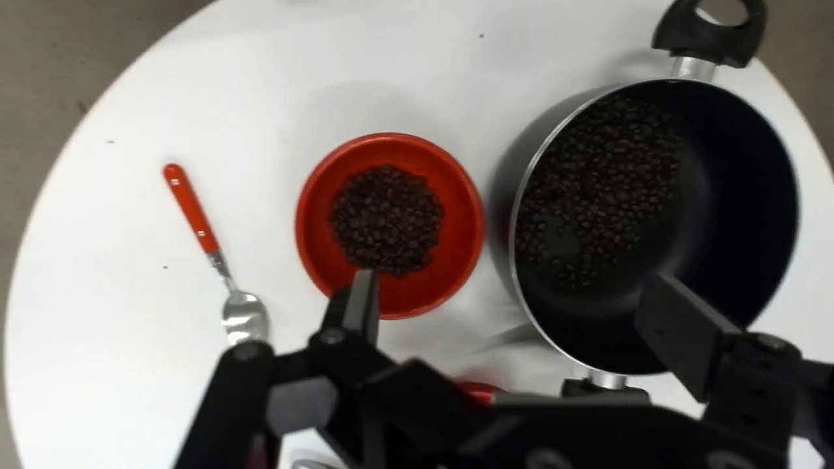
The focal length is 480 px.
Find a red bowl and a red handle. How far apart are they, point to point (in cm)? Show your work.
Red bowl: pixel (412, 294), depth ≈ 44.2 cm
Red handle: pixel (174, 173), depth ≈ 41.9 cm
Offset across the image ≈ 23.5 cm
Depth offset = 44.2 - 41.9 = 2.3 cm
Distance = √(offset across the image² + depth offset²) = √(23.5² + 2.3²) = 23.6 cm
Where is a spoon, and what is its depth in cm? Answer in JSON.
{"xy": [244, 310], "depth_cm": 46.4}
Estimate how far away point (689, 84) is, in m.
0.369
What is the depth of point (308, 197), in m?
0.389
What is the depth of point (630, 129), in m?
0.463
